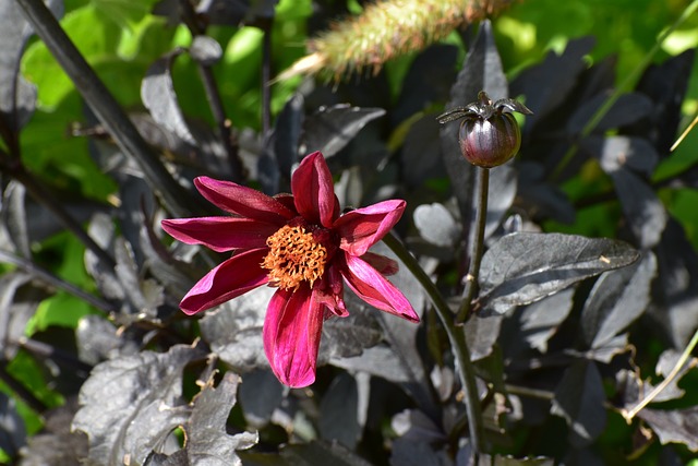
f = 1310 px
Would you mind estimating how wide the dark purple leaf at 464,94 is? 2.2 cm
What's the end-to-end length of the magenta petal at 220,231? 3.4 cm
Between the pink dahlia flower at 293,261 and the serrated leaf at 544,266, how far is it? 7.9 cm
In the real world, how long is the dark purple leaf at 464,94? 7.3 cm
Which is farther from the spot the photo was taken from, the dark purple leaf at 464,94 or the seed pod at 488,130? The dark purple leaf
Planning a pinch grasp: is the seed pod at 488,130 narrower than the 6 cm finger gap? Yes
